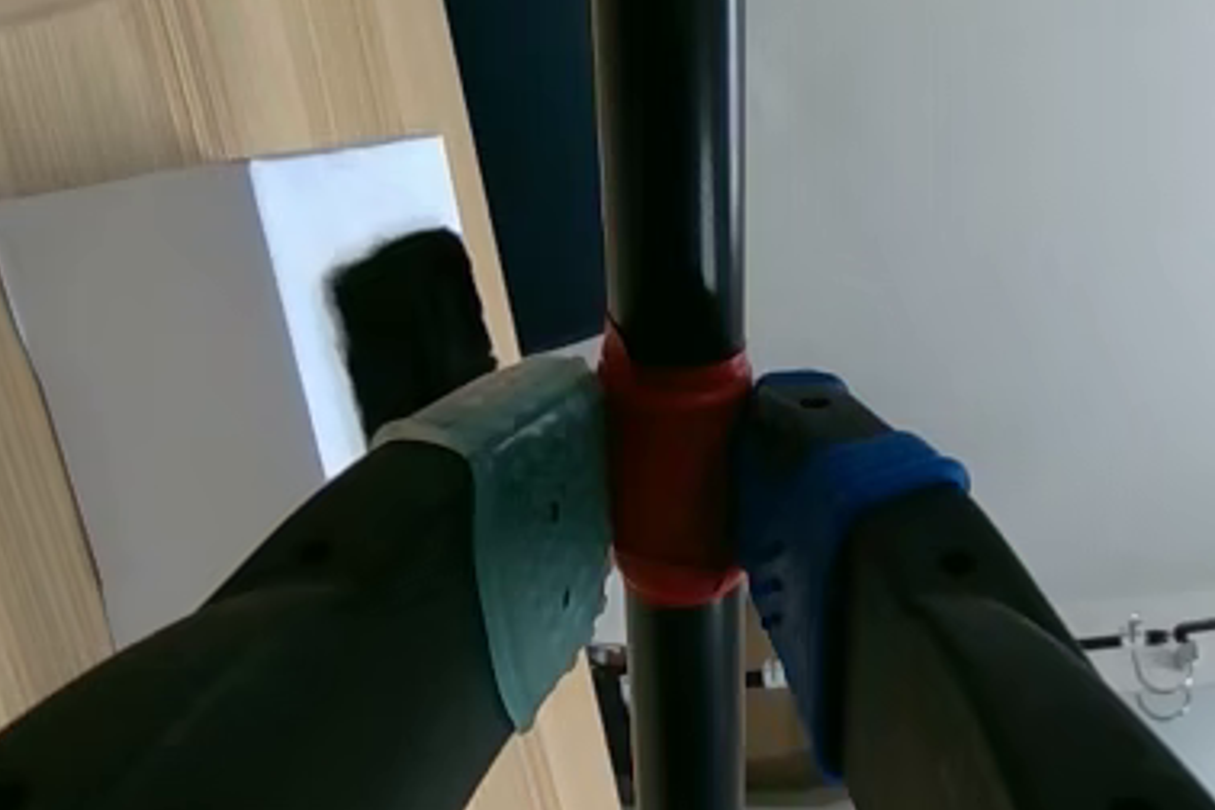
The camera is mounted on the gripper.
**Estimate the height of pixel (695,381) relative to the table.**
0.224 m

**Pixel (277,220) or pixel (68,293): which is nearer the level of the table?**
pixel (68,293)

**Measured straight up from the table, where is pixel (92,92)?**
0.000 m

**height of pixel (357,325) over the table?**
0.078 m

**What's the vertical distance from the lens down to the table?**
0.256 m

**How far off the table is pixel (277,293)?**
0.075 m

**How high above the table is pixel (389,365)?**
0.081 m

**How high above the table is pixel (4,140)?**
0.000 m

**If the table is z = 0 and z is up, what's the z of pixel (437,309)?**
0.085 m

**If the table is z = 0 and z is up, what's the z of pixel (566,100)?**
0.024 m

